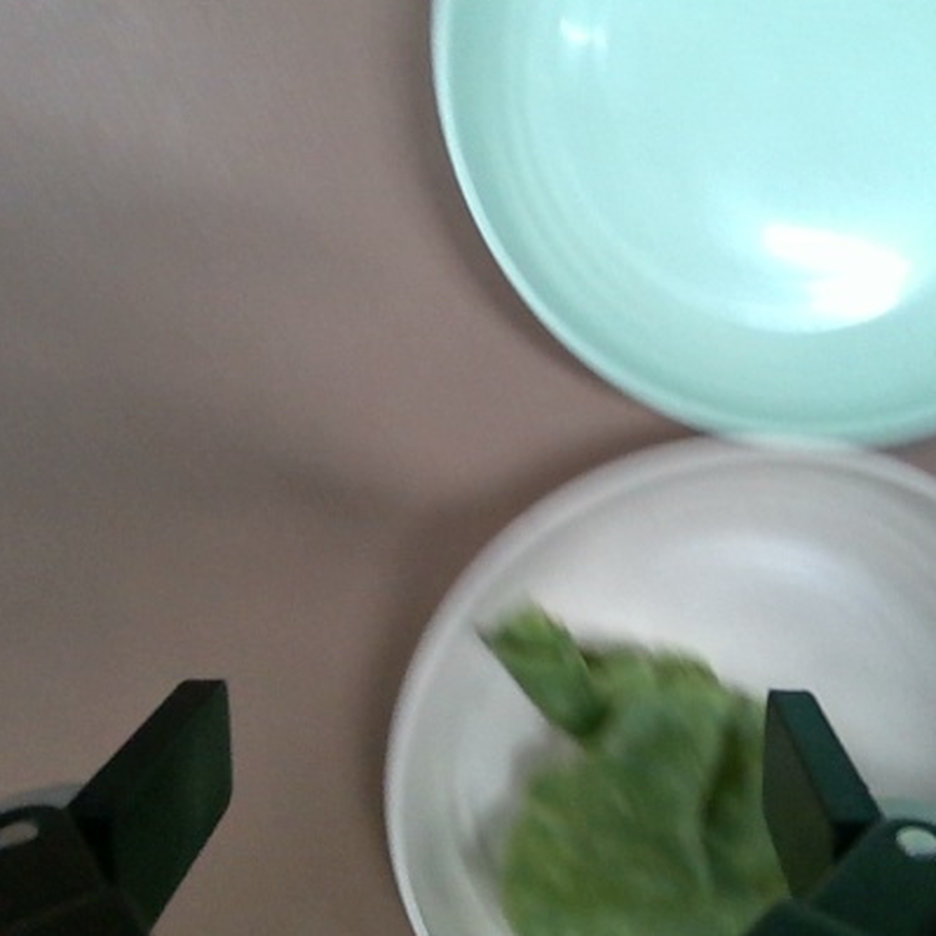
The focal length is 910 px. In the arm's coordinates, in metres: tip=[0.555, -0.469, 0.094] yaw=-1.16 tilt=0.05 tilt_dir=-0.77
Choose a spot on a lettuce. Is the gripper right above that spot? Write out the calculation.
Lettuce: pixel (643, 812)
Spot straight below the gripper: (505, 597)
Gap right in the image ≈ 0.036 m
Gap up in the image ≈ -0.059 m
Image right, in the arm's axes = (cos(yaw), sin(yaw)) = (cos(-1.16), sin(-1.16)) = (0.399, -0.917)
Image up, in the arm's axes = (-sin(yaw), cos(yaw)) = (0.917, 0.399)
Move = gap right × image right + gap up × image up = 0.036 × (0.399, -0.917) + (-0.059) × (0.917, 0.399) = (-0.040, -0.057) m
Goal = tip + move = (0.555, -0.469) + (-0.040, -0.057) = (0.515, -0.526) m
Length of the move = √((-0.040)² + (-0.057)²) = 0.070 m
Lined up (within 0.02 m)? 0.070 ≥ 0.02, so no
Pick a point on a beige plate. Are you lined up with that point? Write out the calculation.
Beige plate: pixel (901, 611)
Spot straight below the gripper: (505, 597)
Gap right in the image ≈ 0.112 m
Gap up in the image ≈ -0.010 m
Image right, in the arm's axes = (cos(yaw), sin(yaw)) = (cos(-1.16), sin(-1.16)) = (0.399, -0.917)
Image up, in the arm's axes = (-sin(yaw), cos(yaw)) = (0.917, 0.399)
Move = gap right × image right + gap up × image up = 0.112 × (0.399, -0.917) + (-0.010) × (0.917, 0.399) = (0.036, -0.107) m
Goal = tip + move = (0.555, -0.469) + (0.036, -0.107) = (0.591, -0.576) m
Length of the move = √(0.036² + (-0.107)²) = 0.113 m
Lined up (within 0.02 m)? 0.113 ≥ 0.02, so no
